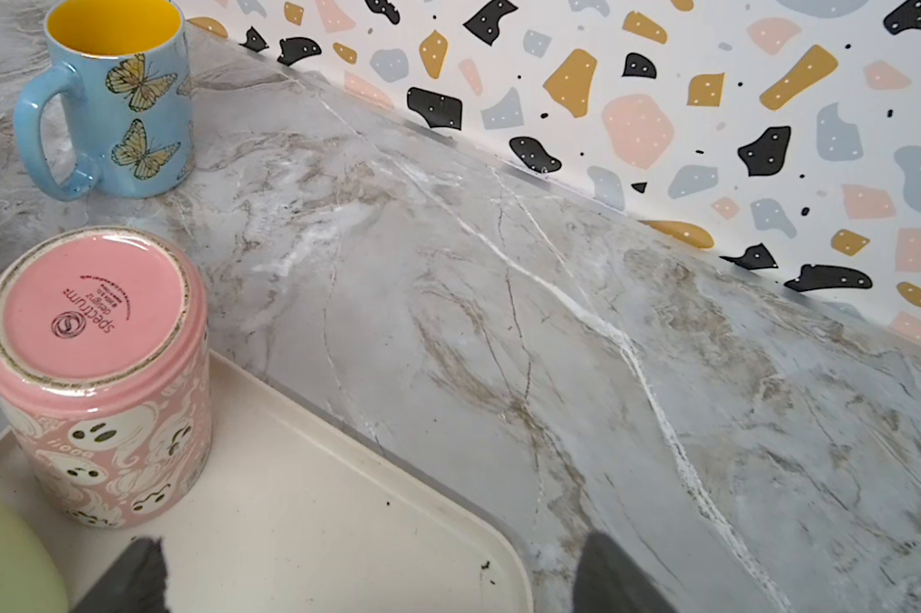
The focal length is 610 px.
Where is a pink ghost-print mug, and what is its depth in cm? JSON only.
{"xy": [96, 311], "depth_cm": 25.0}
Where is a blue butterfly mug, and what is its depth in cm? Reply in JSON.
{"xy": [115, 31], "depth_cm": 43.0}
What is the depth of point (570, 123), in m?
0.527
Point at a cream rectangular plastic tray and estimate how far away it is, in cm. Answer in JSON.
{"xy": [339, 580], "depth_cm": 29.9}
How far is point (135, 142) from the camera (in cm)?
41.2
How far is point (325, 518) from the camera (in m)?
0.317
